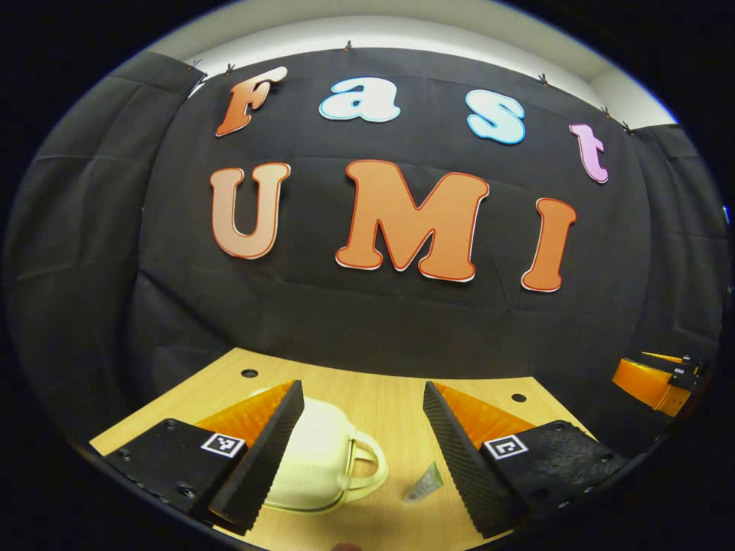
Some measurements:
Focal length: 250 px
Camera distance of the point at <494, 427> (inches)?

The point at <494, 427> sits about 3.4 in away.

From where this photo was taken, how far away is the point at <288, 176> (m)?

That's 0.540 m.

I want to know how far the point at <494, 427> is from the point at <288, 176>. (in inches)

It comes to 25.2 in.

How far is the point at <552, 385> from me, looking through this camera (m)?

That's 0.640 m.

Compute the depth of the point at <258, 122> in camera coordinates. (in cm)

Roughly 50.5 cm.

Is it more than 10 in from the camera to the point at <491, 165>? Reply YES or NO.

YES.

